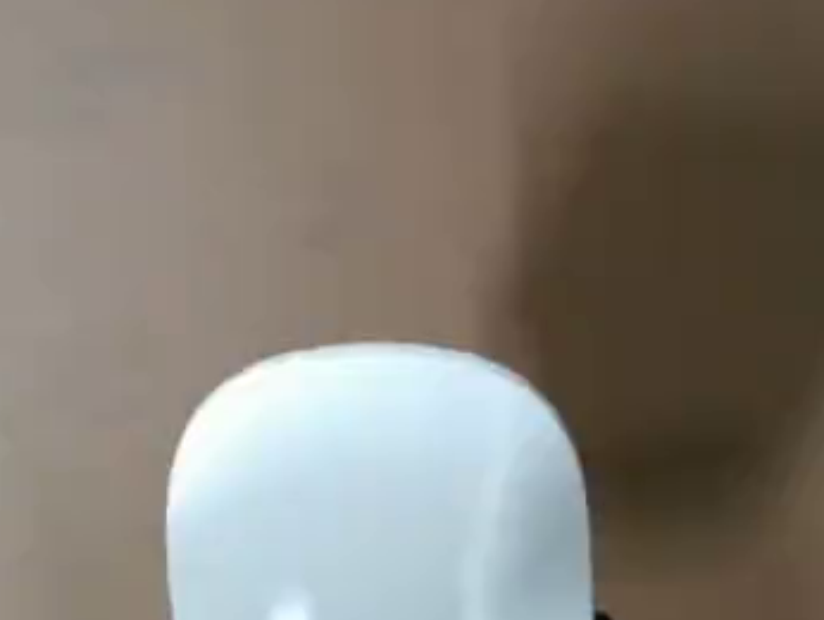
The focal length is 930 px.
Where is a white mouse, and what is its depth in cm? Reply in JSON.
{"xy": [382, 528], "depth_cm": 12.1}
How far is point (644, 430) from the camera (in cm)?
20.1
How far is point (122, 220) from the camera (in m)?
0.183
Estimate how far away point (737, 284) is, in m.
0.188
